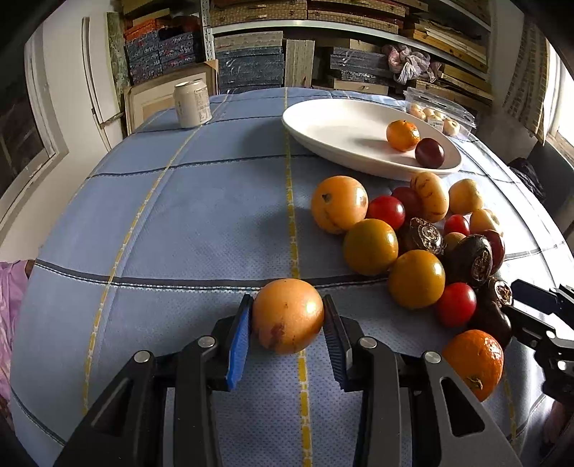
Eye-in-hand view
How much jaw opening does the round orange-yellow fruit require? In centimeters, please. Answer in JSON.

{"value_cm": 3.6}

Which of the blue quilted tablecloth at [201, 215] and the round orange-yellow fruit is at the greater distance from the camera? Answer in JSON.

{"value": "blue quilted tablecloth"}

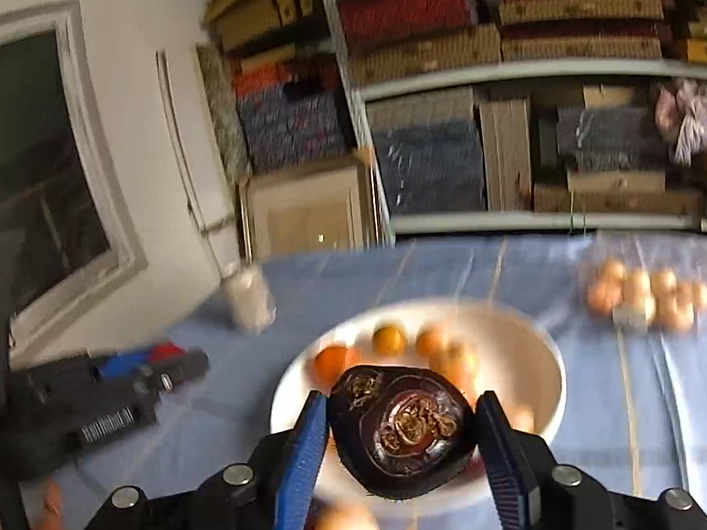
How much jaw opening does the dark purple fruit require? In centimeters, please. Answer in JSON.

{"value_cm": 4.3}

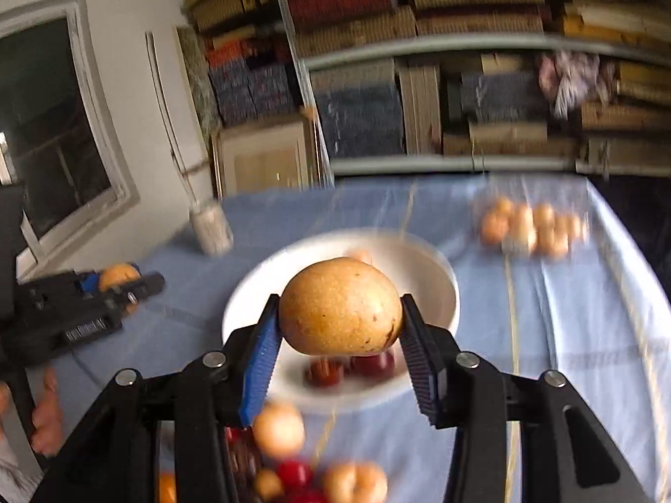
How much jaw opening does the tan round fruit require? In centimeters, please. Answer in JSON.

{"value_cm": 4.4}

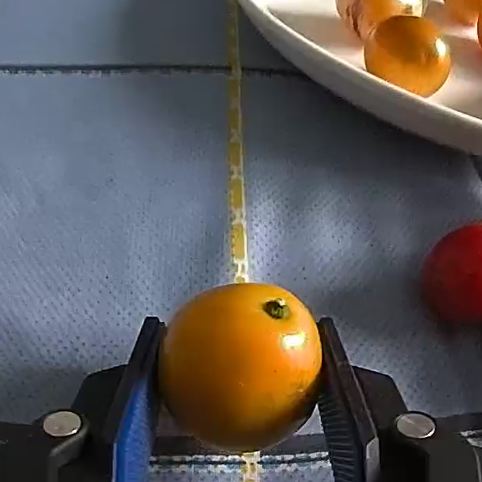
How much jaw opening does the orange tomato require? In centimeters, please. Answer in JSON.

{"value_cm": 3.4}

